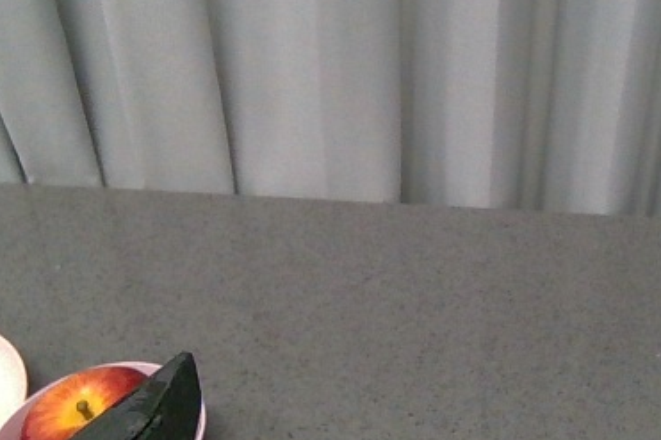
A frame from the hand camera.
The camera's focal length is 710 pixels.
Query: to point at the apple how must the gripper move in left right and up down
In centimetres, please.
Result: left: 19.4, then down: 21.6
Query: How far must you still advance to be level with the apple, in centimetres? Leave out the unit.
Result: 21.3
